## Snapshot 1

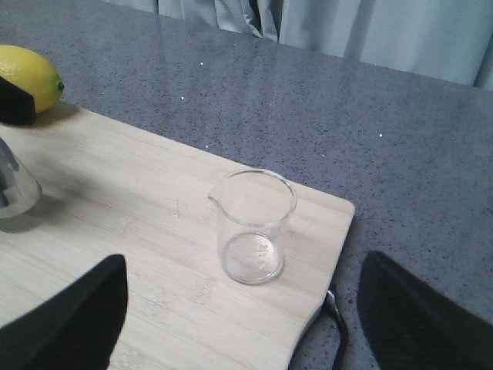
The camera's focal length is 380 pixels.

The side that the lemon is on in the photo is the left.
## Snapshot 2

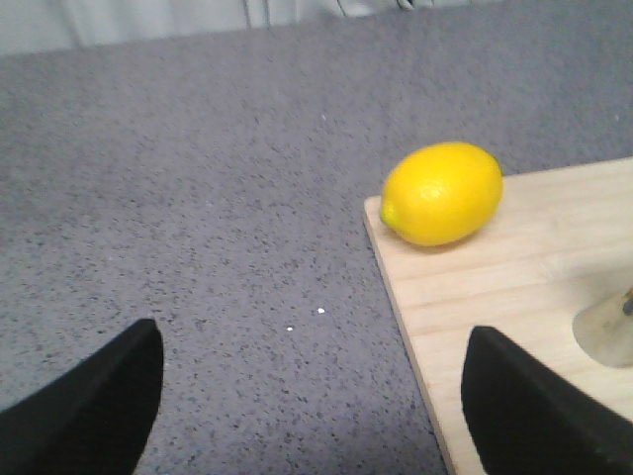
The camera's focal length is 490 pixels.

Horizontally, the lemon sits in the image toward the right.
